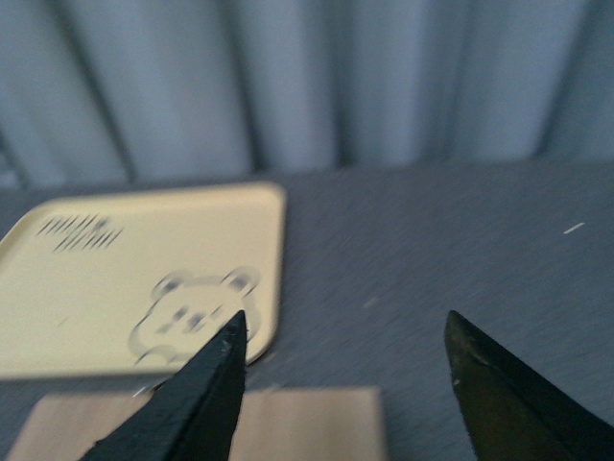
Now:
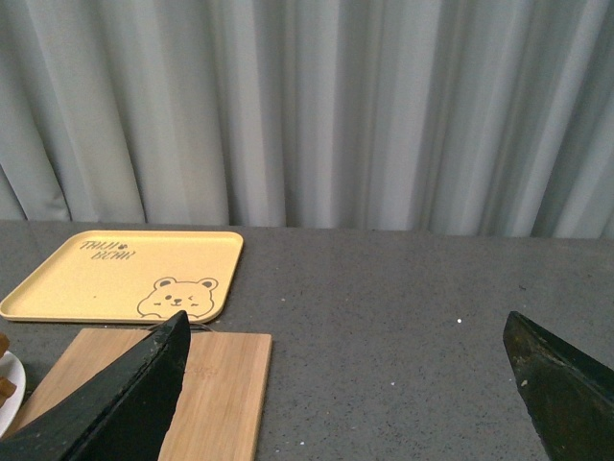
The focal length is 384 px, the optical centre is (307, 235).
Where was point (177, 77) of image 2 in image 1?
out of view
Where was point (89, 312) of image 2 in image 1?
[53, 357]
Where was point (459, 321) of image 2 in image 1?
out of view
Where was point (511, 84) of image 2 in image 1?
out of view
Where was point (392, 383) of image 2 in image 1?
out of view
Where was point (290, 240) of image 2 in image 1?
[353, 188]
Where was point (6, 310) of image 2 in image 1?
out of view
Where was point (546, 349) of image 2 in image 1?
on the gripper
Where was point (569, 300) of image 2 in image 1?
out of view
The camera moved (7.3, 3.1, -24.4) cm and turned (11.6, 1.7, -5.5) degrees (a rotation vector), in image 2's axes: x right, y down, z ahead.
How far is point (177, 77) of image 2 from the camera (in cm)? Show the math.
Same point in image 1: out of view, so can't triangulate
Depth ≈ 59.2 cm
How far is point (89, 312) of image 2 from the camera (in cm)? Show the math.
Same point in image 1: (53, 357)
Lens distortion: small
Without the rotation = (53, 357) rotated by (-11.6, -1.7, 5.5) degrees = (-2, 424)
Parallax in y = 424 - 312 = 112 px
Pixels from centre = 424 - 235 = 189 px
Depth = (focal length · move down - pixels from centre · move ahead) / parallax = (384 · 3.1 - 189 · (-24.4)) / 112 = (1190.4 - (-4611.6)) / 112 = 5802 / 112 = 51.8 cm
